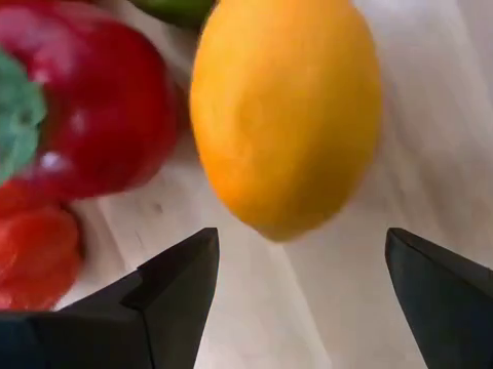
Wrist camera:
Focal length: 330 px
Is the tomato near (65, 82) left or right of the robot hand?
Left
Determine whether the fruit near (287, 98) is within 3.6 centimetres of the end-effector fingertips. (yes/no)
No
